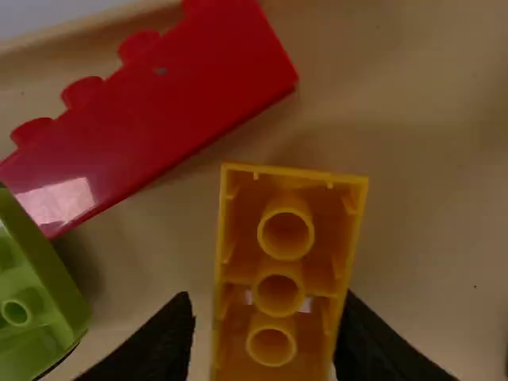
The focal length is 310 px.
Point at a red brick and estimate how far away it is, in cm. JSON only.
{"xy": [183, 95], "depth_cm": 6.1}
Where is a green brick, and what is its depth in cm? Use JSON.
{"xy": [40, 294], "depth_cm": 8.8}
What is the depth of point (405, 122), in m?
0.086
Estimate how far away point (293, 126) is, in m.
0.090
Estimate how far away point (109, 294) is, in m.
0.113
